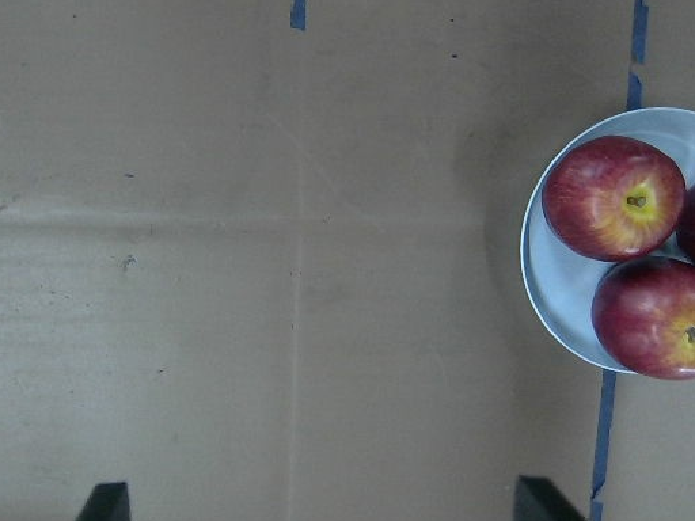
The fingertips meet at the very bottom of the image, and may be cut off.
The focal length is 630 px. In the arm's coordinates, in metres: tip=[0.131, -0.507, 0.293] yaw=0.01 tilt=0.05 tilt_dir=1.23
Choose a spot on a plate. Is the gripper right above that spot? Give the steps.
Plate: at (559, 277)
Spot straight below the gripper: (285, 327)
Offset right in the image ~ 0.193 m
Offset up in the image ~ 0.032 m
Image right, in the arm's axes = (cos(yaw), sin(yaw)) = (cos(0.01), sin(0.01)) = (1.000, 0.010)
Image up, in the arm's axes = (-sin(yaw), cos(yaw)) = (-0.010, 1.000)
Move = offset right * image right + offset up * image up = 0.193 * (1.000, 0.010) + 0.032 * (-0.010, 1.000) = (0.193, 0.034) m
New position = tip + move = (0.131, -0.507) + (0.193, 0.034) = (0.324, -0.473) m
Distance to move = sqrt(0.193**2 + 0.034**2) = 0.196 m
Lined up (within 0.02 m)? 0.196 >= 0.02, so no
